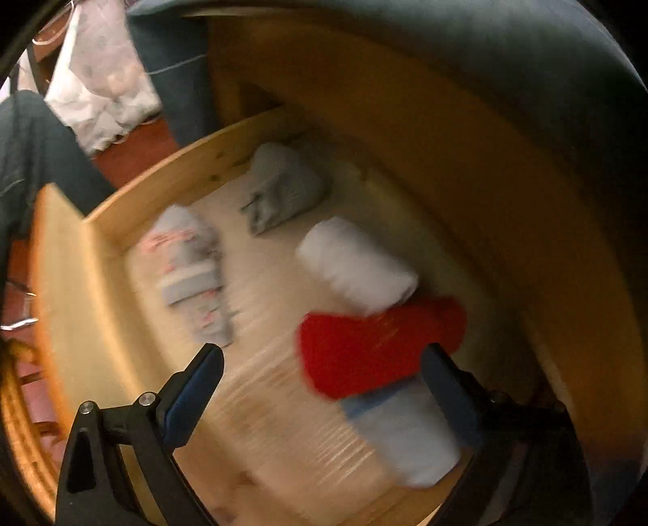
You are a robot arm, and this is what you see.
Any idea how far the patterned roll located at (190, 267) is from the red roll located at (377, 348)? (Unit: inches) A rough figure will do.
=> 6
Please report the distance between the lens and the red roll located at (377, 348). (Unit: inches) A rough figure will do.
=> 6
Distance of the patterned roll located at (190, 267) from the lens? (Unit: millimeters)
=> 178
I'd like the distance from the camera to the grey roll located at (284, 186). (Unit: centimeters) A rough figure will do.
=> 22
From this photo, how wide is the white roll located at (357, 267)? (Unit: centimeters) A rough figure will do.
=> 5
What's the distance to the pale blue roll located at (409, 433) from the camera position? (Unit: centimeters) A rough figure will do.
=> 15
